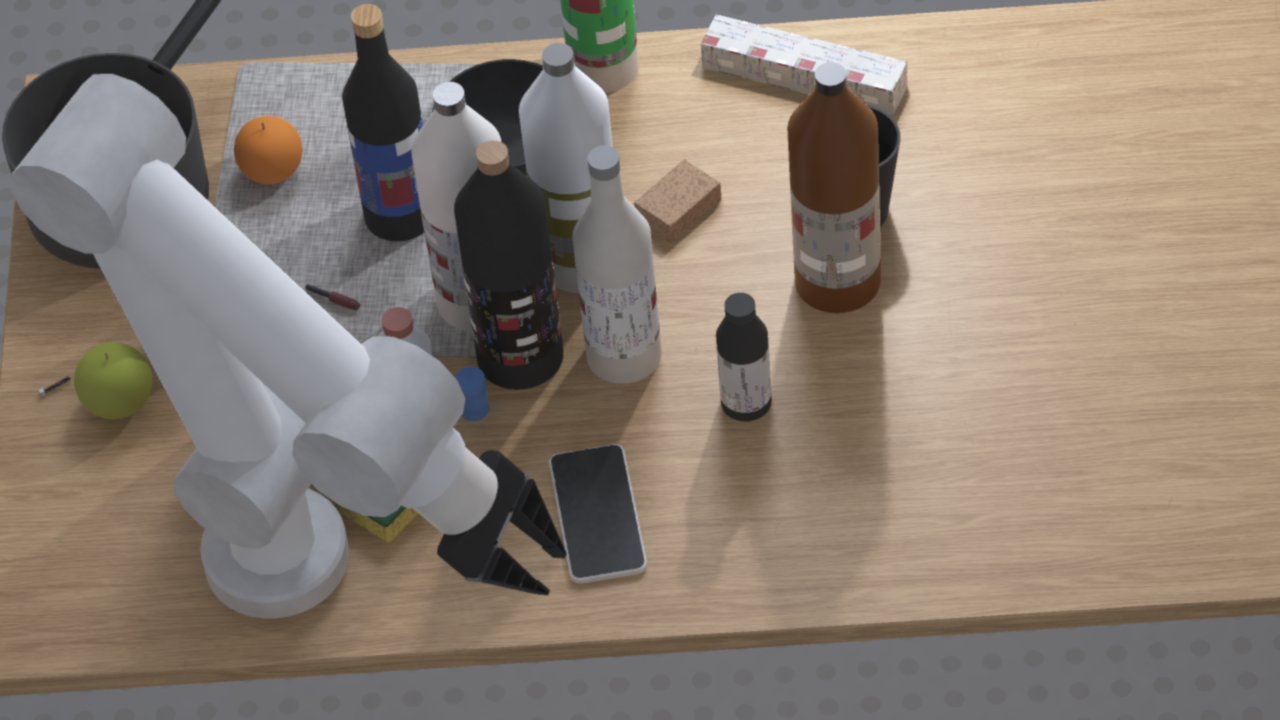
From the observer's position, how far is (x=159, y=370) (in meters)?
3.537

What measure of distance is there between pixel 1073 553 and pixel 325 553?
718mm

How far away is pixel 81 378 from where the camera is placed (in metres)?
3.872

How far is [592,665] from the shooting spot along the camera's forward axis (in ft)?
15.760

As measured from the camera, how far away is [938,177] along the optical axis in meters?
4.042

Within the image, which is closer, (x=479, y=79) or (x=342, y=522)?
(x=342, y=522)

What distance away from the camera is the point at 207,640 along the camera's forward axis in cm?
374.0

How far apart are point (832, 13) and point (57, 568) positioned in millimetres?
1972

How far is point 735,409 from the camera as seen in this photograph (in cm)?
385.0

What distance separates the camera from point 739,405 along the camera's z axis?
12.605 feet

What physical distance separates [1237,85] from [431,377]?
1125mm

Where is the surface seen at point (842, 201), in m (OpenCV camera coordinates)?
(0.197, -0.154, 3.803)

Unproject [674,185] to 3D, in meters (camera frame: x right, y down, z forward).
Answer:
(0.036, -0.180, 4.020)

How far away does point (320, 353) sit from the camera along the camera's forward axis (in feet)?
11.009

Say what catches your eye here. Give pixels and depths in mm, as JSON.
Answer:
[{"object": "box", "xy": [679, 200], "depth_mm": 4007}]

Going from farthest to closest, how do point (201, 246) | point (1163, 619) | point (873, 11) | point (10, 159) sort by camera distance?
1. point (873, 11)
2. point (10, 159)
3. point (1163, 619)
4. point (201, 246)

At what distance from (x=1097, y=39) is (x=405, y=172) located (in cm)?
76.4

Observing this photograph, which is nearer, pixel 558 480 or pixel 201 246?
pixel 201 246
